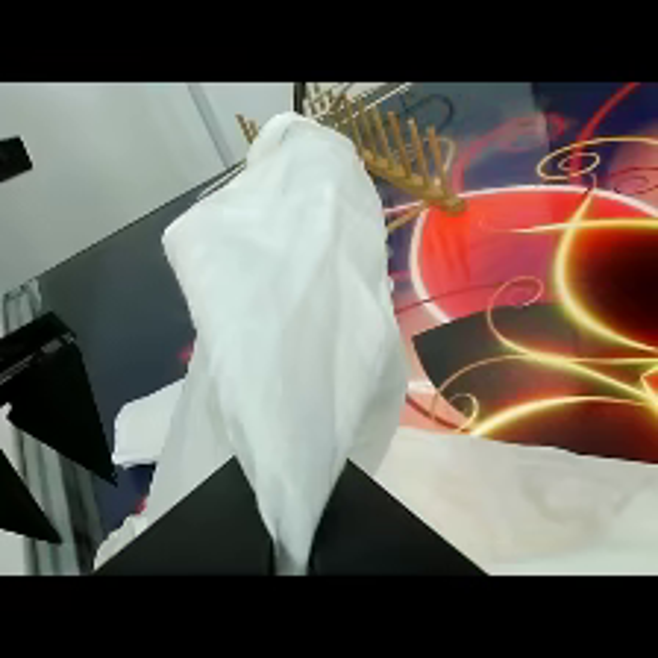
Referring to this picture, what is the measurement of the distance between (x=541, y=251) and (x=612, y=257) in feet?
0.22

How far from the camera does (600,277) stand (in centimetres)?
62.0

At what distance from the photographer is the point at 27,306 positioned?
1019 mm

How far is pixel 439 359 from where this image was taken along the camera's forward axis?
61.8 centimetres

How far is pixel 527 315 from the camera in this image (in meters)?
0.62

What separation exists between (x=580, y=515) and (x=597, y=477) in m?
0.03

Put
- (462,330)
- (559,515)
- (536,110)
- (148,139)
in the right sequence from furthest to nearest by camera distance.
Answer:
(148,139) → (536,110) → (462,330) → (559,515)

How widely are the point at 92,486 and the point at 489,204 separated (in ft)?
1.76

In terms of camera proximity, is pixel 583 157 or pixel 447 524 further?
pixel 583 157

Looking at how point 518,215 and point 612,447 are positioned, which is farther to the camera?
point 518,215

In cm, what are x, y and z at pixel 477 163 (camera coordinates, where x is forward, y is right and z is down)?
(85.2, 24.2, -25.6)

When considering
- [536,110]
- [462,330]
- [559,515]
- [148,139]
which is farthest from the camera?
[148,139]

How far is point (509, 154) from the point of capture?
838mm

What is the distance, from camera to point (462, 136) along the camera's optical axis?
91.8 cm

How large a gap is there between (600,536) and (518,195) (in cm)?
47.1

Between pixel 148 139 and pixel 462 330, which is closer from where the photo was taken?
pixel 462 330

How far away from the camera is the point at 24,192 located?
1.37 meters

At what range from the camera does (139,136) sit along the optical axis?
1413 millimetres

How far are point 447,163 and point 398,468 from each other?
0.52 meters

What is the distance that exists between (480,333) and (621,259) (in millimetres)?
148

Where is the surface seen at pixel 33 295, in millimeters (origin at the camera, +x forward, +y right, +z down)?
(1044, -391, -108)

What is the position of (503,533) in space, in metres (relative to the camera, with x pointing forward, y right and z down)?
(0.438, 0.142, 0.109)

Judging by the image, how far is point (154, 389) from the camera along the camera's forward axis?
2.438 ft
